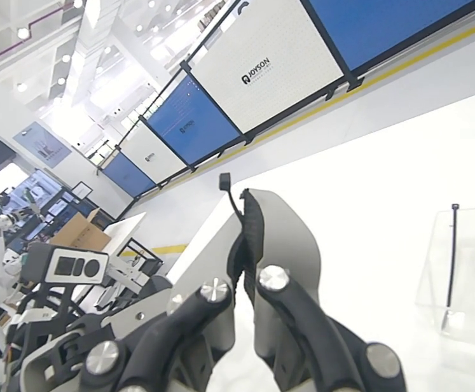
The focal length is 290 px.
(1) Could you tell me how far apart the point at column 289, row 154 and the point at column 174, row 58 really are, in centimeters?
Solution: 396.5 centimeters
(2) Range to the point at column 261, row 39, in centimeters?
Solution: 238.6 centimeters
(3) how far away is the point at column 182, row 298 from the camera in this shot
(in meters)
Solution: 0.087 meters
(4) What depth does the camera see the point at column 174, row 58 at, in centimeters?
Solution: 528.3 centimeters
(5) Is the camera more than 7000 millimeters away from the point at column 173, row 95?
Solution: No
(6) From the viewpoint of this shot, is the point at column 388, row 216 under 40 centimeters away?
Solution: Yes
